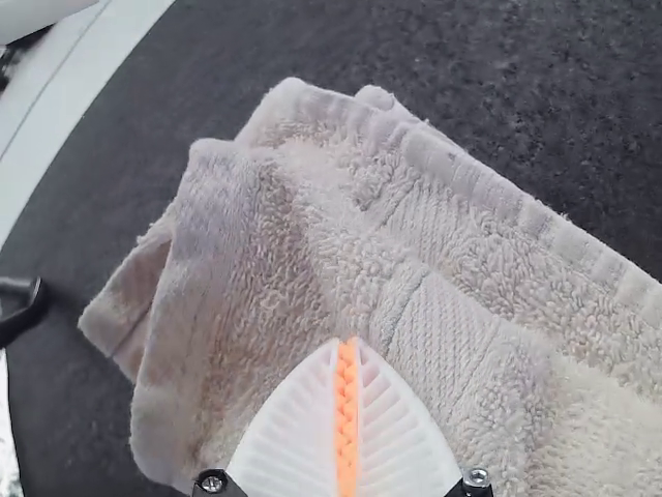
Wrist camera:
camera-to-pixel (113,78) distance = 384 mm
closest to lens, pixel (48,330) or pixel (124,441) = pixel (124,441)
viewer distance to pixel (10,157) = 519 mm
